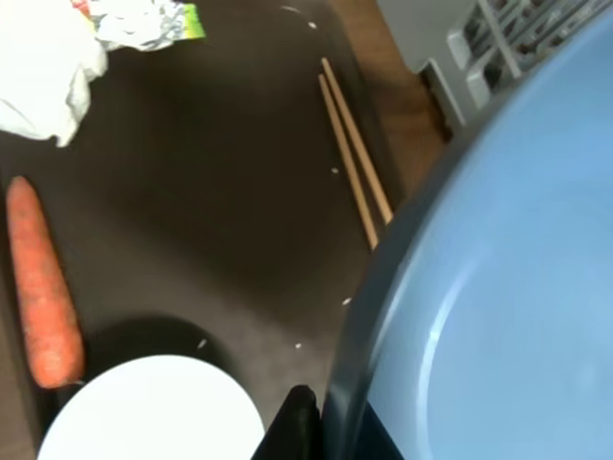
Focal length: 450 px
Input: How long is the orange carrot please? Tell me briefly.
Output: I'd put the orange carrot at 13.5 cm.
